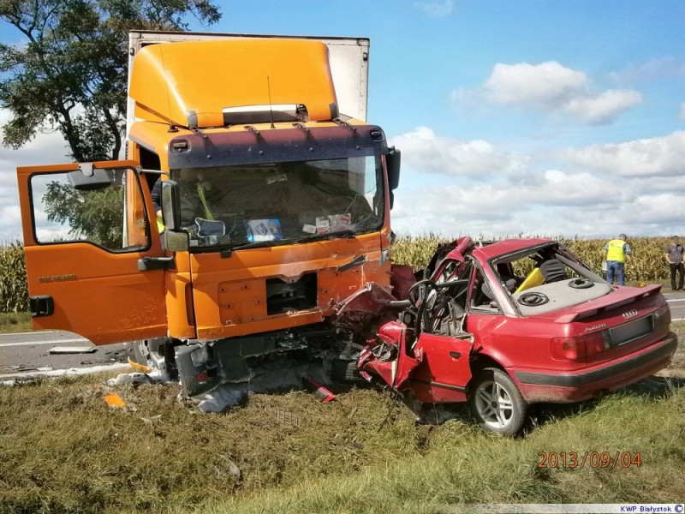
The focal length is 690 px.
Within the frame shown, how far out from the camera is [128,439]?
5.91m

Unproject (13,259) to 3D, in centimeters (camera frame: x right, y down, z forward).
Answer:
(-889, 6, 1859)

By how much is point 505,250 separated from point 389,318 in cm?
168

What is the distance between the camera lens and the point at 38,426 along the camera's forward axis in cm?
598

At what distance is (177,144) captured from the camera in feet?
22.5

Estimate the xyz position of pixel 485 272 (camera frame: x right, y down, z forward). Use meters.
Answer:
(1.29, 0.14, 6.18)

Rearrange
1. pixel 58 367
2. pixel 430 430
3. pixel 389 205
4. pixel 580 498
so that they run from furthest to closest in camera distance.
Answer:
pixel 58 367 → pixel 389 205 → pixel 430 430 → pixel 580 498

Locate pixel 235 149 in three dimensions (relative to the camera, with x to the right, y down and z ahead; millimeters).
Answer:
(-1088, -1096, 7027)

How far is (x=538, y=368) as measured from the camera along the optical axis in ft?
17.9

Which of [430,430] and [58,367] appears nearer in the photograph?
[430,430]

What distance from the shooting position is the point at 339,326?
756cm

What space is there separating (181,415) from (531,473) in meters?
3.51

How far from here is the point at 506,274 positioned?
694cm

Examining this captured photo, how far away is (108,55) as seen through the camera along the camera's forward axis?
23703 mm

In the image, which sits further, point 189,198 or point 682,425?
point 189,198

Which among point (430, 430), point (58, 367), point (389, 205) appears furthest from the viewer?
point (58, 367)

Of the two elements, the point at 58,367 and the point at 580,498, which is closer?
the point at 580,498

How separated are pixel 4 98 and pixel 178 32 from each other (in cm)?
1702

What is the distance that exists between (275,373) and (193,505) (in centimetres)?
252

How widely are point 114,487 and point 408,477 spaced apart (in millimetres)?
2262

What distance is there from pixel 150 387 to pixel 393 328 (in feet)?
8.75

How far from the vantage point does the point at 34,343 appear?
529 inches

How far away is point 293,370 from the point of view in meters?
7.71
